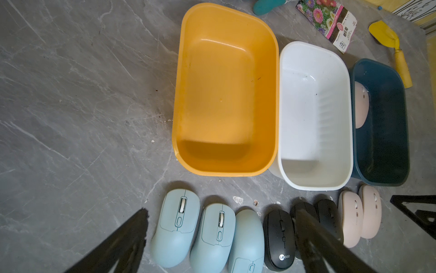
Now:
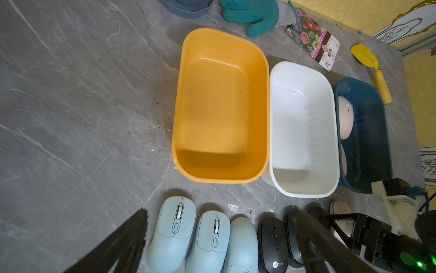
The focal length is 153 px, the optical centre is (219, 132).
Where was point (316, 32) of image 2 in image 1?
[331, 8]
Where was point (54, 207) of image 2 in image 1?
[53, 201]
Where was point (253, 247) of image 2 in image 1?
[259, 240]
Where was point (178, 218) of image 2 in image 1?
[181, 212]
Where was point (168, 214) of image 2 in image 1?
[171, 207]
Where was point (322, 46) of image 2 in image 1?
[337, 24]
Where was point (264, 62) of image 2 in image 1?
[274, 43]
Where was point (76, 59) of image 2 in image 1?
[66, 42]
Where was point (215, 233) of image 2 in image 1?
[220, 226]
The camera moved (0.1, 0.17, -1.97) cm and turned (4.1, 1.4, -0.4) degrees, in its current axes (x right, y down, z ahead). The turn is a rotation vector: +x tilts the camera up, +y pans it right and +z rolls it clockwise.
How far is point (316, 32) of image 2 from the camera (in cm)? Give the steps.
Same point in image 1: (331, 8)
Lens distortion: small, but non-square pixels can throw off triangulation
Depth by eye ≈ 45.0 cm
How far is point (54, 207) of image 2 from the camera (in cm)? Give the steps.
Same point in image 1: (53, 201)
Lens distortion: small, but non-square pixels can throw off triangulation
Depth by eye ≈ 21.8 cm
